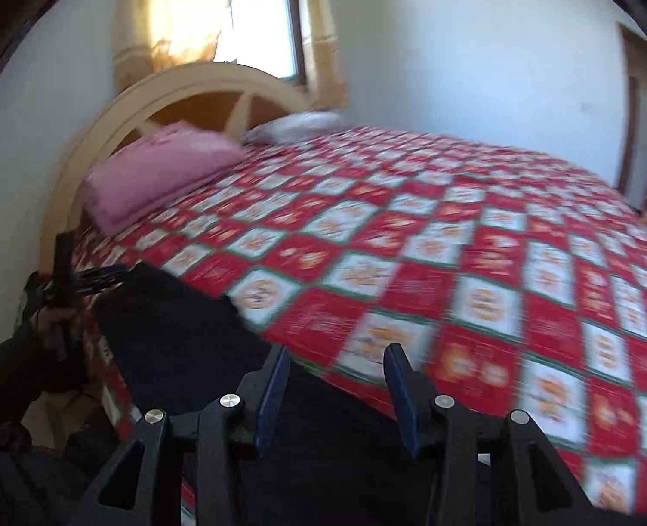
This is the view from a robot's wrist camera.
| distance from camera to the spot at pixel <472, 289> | 29 cm |
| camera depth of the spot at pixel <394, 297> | 31 cm |
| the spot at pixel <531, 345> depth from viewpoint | 21 cm |
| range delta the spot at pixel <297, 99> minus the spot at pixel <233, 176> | 70 cm |
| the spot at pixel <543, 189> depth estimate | 54 cm |
